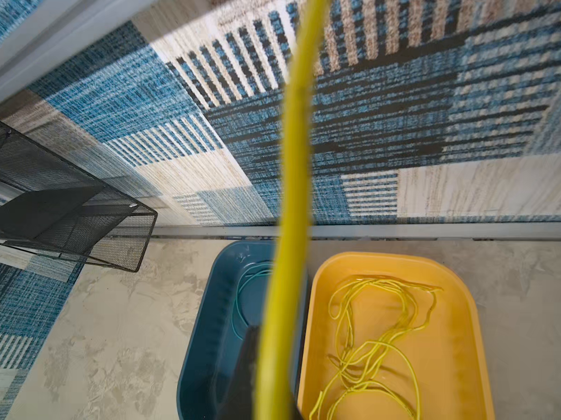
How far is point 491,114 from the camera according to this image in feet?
0.765

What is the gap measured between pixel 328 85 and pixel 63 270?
82.0cm

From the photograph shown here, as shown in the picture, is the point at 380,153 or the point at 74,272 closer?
the point at 380,153

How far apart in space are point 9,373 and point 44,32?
30.17 inches

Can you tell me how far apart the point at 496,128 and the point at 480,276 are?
0.184 metres

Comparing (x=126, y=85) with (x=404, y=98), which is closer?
(x=404, y=98)

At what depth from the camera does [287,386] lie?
0.067 m

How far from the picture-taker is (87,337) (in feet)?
1.756

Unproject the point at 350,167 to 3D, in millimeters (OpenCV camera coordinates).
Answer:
(92, -54, 328)

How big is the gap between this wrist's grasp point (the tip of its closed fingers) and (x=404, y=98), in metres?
0.241

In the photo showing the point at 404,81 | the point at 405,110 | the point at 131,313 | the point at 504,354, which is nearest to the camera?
the point at 404,81

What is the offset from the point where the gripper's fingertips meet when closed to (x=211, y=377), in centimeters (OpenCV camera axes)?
(-10.5, 21.1, 29.1)

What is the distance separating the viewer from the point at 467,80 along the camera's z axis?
213 millimetres

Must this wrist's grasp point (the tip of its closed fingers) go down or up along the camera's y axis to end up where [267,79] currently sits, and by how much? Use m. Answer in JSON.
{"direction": "up", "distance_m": 0.178}

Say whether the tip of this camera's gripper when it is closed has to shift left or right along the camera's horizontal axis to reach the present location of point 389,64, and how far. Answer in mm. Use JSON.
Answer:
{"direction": "right", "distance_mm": 103}

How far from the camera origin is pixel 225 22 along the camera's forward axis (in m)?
0.207

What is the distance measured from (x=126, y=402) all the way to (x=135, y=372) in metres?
0.044

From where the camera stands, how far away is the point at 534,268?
0.319 m

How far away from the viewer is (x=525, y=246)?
1.101 ft

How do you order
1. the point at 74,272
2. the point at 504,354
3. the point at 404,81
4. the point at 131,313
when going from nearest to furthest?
1. the point at 404,81
2. the point at 504,354
3. the point at 131,313
4. the point at 74,272

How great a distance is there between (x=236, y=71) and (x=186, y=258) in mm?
421

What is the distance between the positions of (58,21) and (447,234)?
21.22 inches

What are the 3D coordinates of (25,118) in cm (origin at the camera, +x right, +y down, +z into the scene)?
(-45.7, -15.4, 38.0)

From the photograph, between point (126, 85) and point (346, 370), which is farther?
point (346, 370)

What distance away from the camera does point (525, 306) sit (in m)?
0.301

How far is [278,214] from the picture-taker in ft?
1.544

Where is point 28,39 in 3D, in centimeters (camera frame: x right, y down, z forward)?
(-27.3, -17.3, 22.8)
